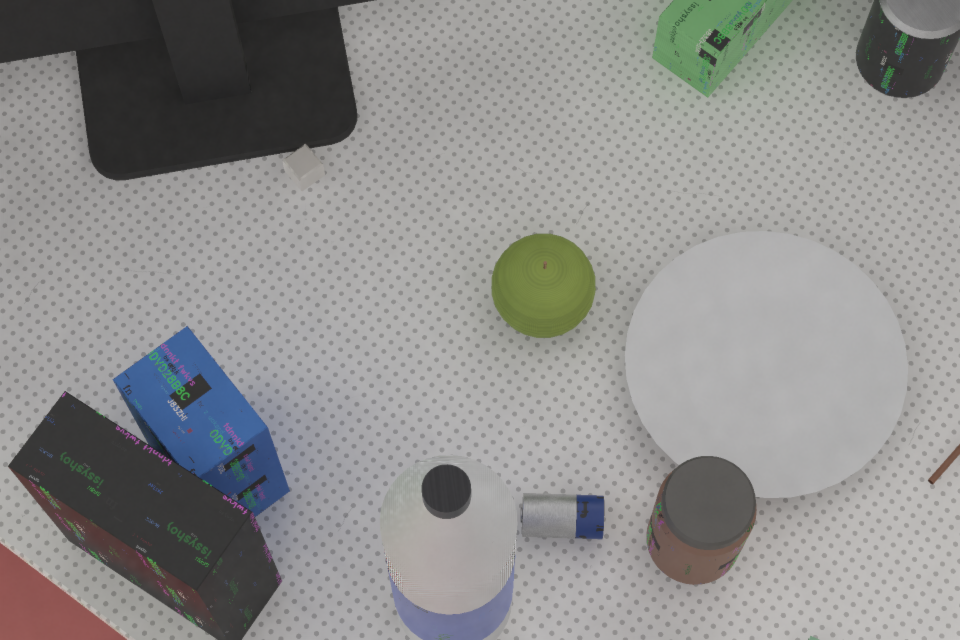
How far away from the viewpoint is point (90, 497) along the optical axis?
128.3cm

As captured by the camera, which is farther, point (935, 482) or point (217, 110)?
point (217, 110)

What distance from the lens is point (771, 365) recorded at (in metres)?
1.526

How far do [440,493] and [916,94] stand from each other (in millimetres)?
643

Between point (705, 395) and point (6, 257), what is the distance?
56.6 centimetres

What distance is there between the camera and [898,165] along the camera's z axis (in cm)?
159.0

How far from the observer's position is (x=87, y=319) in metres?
1.545

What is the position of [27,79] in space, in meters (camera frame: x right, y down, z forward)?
(-0.375, -0.199, 1.619)

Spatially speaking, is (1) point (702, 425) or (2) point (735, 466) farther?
(1) point (702, 425)

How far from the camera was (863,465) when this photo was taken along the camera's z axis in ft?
4.849

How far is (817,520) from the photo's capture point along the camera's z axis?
148.7 centimetres

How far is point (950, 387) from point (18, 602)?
1167 millimetres

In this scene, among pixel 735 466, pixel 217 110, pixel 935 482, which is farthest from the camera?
pixel 217 110

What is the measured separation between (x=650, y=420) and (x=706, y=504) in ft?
0.443

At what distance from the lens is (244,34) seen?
1.622 metres

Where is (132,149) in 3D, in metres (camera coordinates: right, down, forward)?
(-0.282, -0.138, 1.585)

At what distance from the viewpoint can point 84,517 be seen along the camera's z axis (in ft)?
4.204
